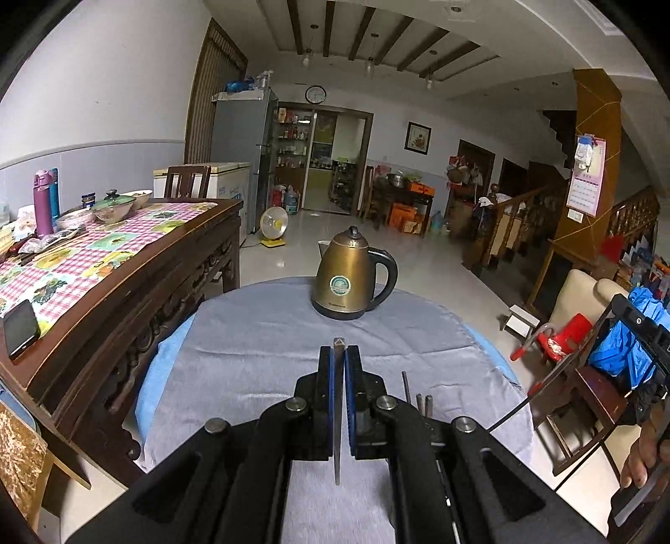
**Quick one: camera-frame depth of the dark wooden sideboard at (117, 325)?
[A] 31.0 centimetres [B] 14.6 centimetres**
A

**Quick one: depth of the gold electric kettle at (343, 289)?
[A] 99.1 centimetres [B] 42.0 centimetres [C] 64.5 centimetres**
C

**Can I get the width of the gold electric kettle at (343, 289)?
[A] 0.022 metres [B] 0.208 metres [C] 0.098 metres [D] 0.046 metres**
B

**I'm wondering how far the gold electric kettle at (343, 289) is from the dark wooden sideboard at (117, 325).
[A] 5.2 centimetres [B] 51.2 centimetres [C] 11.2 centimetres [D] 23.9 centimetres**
B

